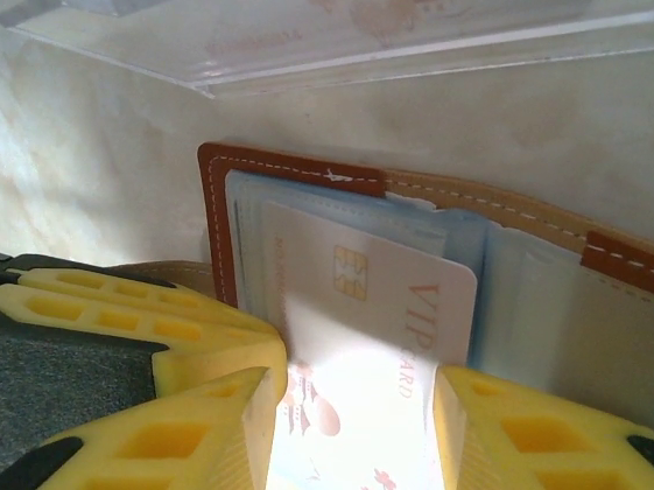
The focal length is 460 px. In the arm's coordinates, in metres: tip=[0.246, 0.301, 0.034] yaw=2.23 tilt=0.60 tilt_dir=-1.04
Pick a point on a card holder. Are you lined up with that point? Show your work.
Card holder: pixel (602, 317)
Where the gripper would land if it went straight down: (384, 357)
Offset right in the picture: about 0.040 m
Offset up in the picture: about 0.020 m
Picture right, in the arm's axes = (cos(yaw), sin(yaw)) = (cos(2.23), sin(2.23)) = (-0.612, 0.790)
Picture up, in the arm's axes = (-sin(yaw), cos(yaw)) = (-0.790, -0.612)
Move = offset right * picture right + offset up * picture up = 0.040 * (-0.612, 0.790) + 0.020 * (-0.790, -0.612) = (-0.040, 0.019) m
Goal = tip + move = (0.246, 0.301) + (-0.040, 0.019) = (0.206, 0.320) m
Length of the move = sqrt((-0.040)^2 + 0.019^2) = 0.044 m
Lined up (within 0.02 m)? 0.044 >= 0.02, so no
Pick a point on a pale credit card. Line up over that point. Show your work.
Pale credit card: pixel (368, 309)
Where the gripper would land if it went straight down: (384, 357)
Offset right in the picture: about -0.004 m
Offset up in the picture: about 0.011 m
Picture right, in the arm's axes = (cos(yaw), sin(yaw)) = (cos(2.23), sin(2.23)) = (-0.612, 0.790)
Picture up, in the arm's axes = (-sin(yaw), cos(yaw)) = (-0.790, -0.612)
Move = offset right * picture right + offset up * picture up = -0.004 * (-0.612, 0.790) + 0.011 * (-0.790, -0.612) = (-0.006, -0.010) m
Goal = tip + move = (0.246, 0.301) + (-0.006, -0.010) = (0.240, 0.291) m
Length of the move = sqrt((-0.006)^2 + (-0.010)^2) = 0.012 m
Already lined up (within 0.02 m)? 0.012 < 0.02, so yes
